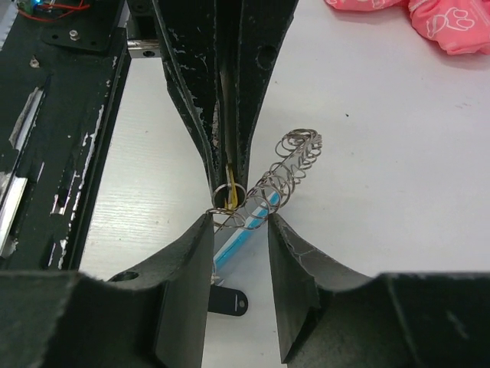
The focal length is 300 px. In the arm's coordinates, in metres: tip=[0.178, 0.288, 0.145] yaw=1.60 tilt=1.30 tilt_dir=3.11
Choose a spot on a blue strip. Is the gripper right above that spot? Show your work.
Blue strip: at (239, 241)
Where the gripper would land: (210, 262)
Gap right in the picture ≈ 0.025 m
Gap up in the picture ≈ 0.017 m
Picture right, in the arm's axes = (cos(yaw), sin(yaw)) = (cos(1.60), sin(1.60)) = (-0.029, 1.000)
Picture up, in the arm's axes = (-sin(yaw), cos(yaw)) = (-1.000, -0.029)
Move = gap right · picture right + gap up · picture up = 0.025 · (-0.029, 1.000) + 0.017 · (-1.000, -0.029) = (-0.018, 0.025) m
Target = tip + move = (0.178, 0.288) + (-0.018, 0.025) = (0.160, 0.313) m
Distance to move = √((-0.018)² + 0.025²) = 0.031 m
Lined up (within 0.02 m)? 0.031 ≥ 0.02, so no
